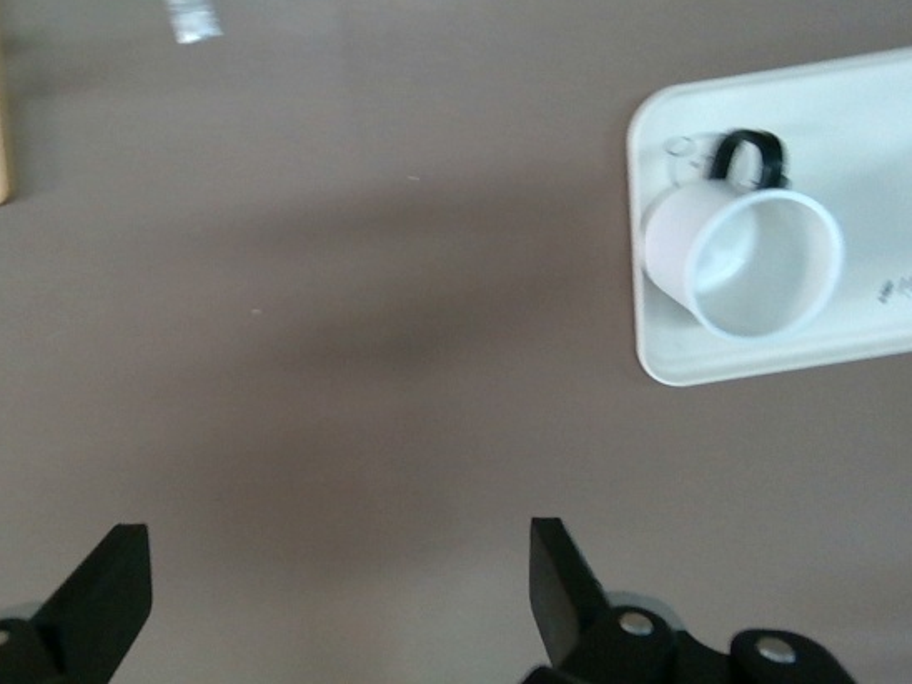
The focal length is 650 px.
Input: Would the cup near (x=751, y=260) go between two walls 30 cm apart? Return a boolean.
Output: True
